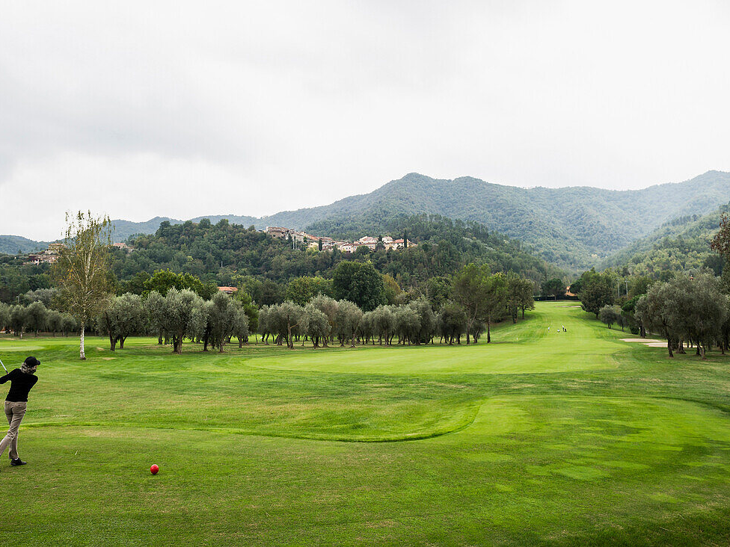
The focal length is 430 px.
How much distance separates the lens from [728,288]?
2496cm

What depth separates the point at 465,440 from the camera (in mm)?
13291

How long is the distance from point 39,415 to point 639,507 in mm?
20209

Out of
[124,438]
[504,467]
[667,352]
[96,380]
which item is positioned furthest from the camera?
[667,352]

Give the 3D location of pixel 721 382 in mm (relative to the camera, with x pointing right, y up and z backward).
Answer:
(22974, -7116, -28647)

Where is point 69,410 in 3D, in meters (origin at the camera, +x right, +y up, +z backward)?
(-12.85, -5.98, -18.16)

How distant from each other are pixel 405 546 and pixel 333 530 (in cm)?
112

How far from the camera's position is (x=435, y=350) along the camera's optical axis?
200ft

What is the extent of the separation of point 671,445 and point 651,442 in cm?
49

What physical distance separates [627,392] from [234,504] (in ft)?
79.2

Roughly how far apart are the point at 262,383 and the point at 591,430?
1979 centimetres

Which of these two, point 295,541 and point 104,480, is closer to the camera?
point 295,541

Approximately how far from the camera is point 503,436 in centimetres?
1382

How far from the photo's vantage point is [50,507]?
6882 millimetres

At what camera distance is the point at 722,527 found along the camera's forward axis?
765cm

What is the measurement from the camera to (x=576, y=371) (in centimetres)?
3452

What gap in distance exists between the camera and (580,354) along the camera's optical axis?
4985 cm

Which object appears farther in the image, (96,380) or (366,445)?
(96,380)

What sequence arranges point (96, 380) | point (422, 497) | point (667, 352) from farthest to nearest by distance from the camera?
point (667, 352), point (96, 380), point (422, 497)

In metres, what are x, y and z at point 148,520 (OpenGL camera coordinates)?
(-3.38, -3.86, -6.57)

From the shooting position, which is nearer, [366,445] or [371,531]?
[371,531]

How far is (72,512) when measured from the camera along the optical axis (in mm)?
6686

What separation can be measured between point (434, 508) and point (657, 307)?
47.6 m
